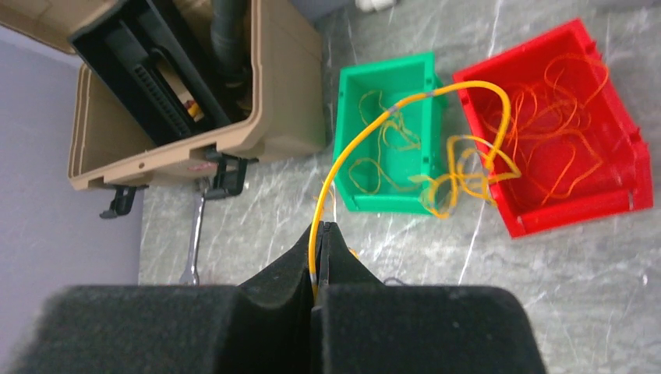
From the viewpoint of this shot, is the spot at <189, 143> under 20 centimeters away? No
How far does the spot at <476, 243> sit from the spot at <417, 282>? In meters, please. Approx. 0.088 meters
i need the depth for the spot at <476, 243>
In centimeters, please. Approx. 39.6 centimeters
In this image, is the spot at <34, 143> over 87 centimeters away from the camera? No
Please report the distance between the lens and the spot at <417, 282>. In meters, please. Approx. 0.425 meters
